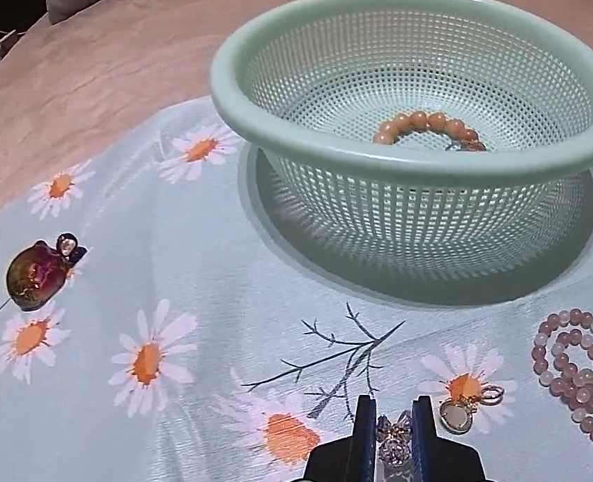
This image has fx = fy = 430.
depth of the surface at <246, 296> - 0.197 m
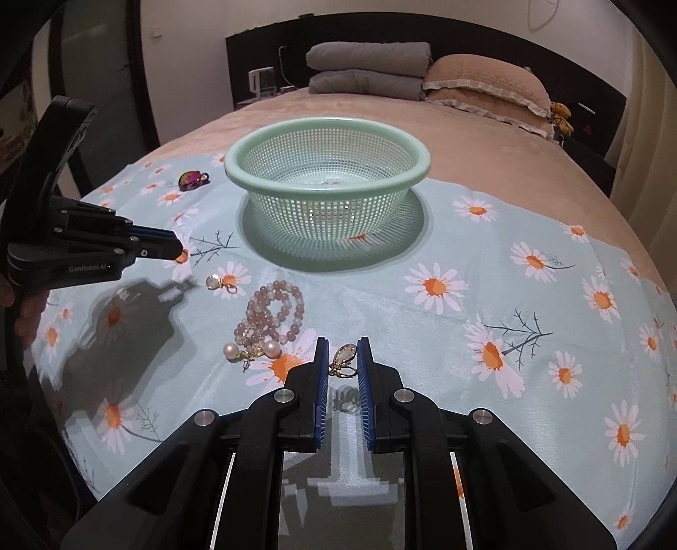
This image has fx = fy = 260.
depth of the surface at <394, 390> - 0.081 m
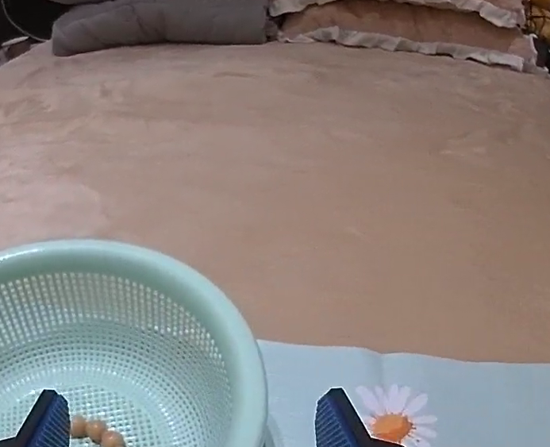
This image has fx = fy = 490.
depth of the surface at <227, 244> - 0.403 m
